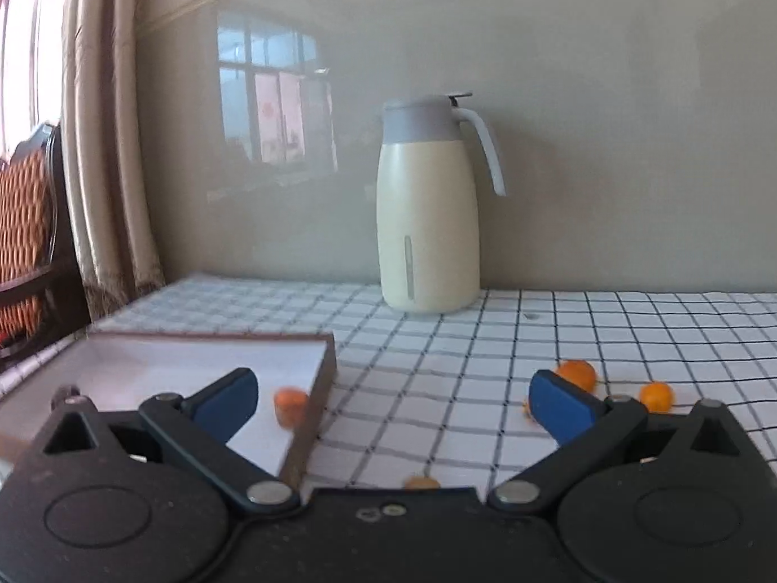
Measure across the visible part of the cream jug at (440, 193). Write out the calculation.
Physical size ≈ 27.1 cm
Opposite edges: (440, 95), (440, 314)
Size in the image = 314 - 95 = 219 px
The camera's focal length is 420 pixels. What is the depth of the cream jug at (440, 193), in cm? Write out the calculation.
Distance from the camera = focal length × physical size / size in the image = 420 × 27.1 / 219 = 52.0 cm
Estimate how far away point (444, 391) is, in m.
0.377
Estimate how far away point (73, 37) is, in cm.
57.7
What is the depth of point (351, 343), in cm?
48.2
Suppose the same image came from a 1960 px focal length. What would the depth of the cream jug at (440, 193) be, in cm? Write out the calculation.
Distance from the camera = focal length × physical size / size in the image = 1960 × 27.1 / 219 = 242.5 cm
